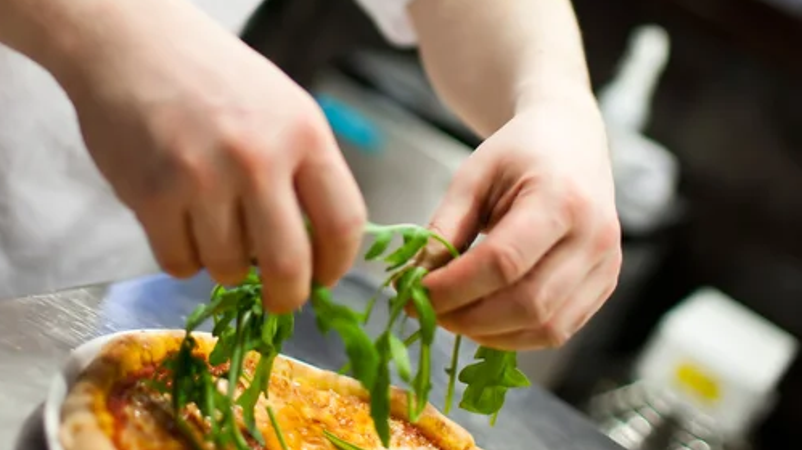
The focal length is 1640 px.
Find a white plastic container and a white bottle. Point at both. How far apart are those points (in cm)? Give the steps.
White plastic container: pixel (717, 362), depth ≈ 159.1 cm
White bottle: pixel (629, 139), depth ≈ 161.3 cm
Difference in the image plane ≈ 23.3 cm
Depth difference = 161.3 − 159.1 = 2.2 cm
Distance = √(difference in the image plane² + depth difference²) = √(23.3² + 2.2²) = 23.4 cm
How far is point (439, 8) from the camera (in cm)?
108.3
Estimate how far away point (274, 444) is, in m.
0.86
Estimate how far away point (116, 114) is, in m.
0.76
